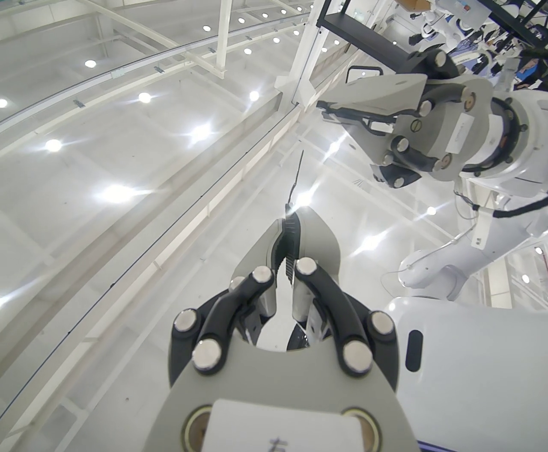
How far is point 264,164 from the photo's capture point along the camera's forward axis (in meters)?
4.23

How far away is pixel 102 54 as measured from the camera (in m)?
3.30

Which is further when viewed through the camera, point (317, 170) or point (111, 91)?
point (317, 170)

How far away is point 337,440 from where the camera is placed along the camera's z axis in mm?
41

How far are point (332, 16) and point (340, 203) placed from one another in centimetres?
353.5

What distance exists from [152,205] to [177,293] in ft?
4.74

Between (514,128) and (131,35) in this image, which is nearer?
(514,128)

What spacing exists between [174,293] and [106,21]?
5021 mm

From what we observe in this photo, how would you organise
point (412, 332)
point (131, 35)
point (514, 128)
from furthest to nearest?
point (131, 35) > point (412, 332) > point (514, 128)

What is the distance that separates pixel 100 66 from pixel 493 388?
5476 millimetres

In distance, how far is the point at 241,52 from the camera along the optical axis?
4544 mm

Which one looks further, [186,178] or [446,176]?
[186,178]

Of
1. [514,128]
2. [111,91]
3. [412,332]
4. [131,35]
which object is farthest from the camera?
[131,35]

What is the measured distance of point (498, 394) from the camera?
0.24 m

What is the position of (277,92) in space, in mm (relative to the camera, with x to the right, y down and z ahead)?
(-171, -2719, 4453)

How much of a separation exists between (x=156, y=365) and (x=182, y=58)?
5.29 meters

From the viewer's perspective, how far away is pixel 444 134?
13.6cm

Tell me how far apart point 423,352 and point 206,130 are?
4.10 metres

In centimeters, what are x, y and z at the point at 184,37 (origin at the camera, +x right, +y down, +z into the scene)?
(-216.5, -380.5, 406.8)

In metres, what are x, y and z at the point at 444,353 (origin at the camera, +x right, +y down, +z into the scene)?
(0.253, 0.221, 0.316)

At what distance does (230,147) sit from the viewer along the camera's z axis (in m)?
3.97

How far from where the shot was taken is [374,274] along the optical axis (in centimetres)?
380.3

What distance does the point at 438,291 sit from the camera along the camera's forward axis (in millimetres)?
482
